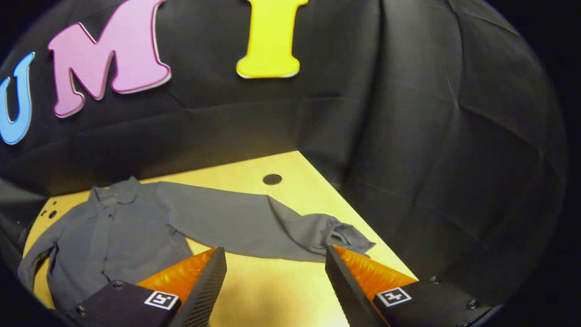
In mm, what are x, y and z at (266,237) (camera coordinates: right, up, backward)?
(-45, -166, -368)

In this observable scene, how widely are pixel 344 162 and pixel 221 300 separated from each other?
24.97 inches

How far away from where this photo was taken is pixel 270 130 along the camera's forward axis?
604 mm

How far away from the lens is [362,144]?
26.25 inches

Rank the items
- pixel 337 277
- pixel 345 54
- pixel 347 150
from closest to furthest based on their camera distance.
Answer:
pixel 337 277 → pixel 345 54 → pixel 347 150

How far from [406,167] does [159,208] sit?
0.73m

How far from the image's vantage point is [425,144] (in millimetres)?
501

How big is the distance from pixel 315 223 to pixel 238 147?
1.176 ft

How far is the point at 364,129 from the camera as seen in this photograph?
65.1cm

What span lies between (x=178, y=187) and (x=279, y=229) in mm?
330

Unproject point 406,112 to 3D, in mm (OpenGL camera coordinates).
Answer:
(361, 175, -519)

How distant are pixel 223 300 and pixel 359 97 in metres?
0.71

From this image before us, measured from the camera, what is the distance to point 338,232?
36.1cm

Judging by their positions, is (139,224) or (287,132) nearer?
(139,224)

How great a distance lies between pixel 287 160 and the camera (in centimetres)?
64.6

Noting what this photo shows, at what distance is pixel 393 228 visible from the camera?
2.029 feet

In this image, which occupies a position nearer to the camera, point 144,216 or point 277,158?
point 144,216

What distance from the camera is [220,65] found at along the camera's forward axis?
0.41 meters

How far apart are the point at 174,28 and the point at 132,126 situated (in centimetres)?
31.2

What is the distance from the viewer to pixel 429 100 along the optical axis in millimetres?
456

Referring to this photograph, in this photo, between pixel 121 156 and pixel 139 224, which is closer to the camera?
pixel 139 224

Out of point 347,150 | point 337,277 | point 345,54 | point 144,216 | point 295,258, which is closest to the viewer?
point 337,277

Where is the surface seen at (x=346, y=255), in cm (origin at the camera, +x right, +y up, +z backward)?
(4.1, -7.4, -12.4)
